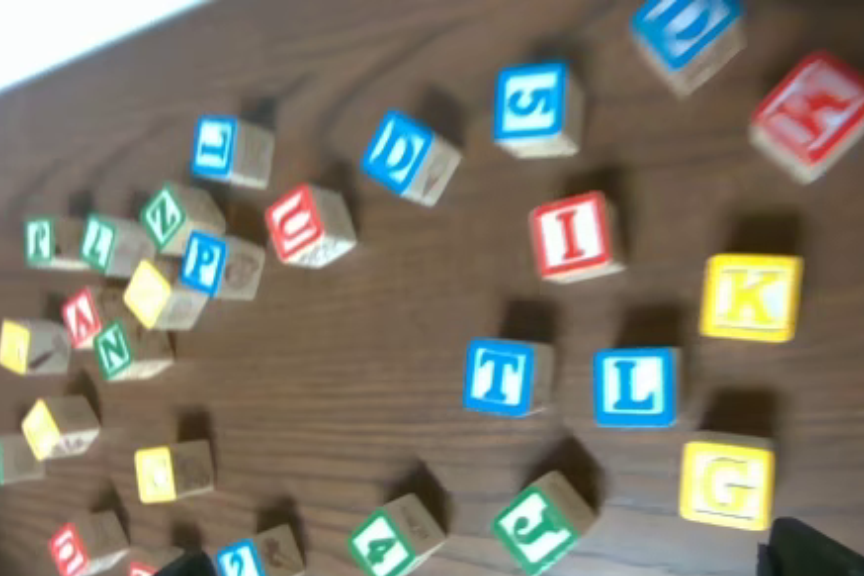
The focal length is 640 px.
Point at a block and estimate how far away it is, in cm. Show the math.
Pixel: (819, 111)
Edge pixels: (781, 82), (847, 147)
Apparent size = √((847 - 781)² + (147 - 82)²) = 93 px
Physical size ≈ 3.3 cm
Distance from the camera = focal length · physical size / apparent size = 640 · 3.3 / 93 = 22.7 cm
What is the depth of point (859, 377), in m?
0.245
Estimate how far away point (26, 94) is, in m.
0.467
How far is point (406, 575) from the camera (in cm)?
33.4
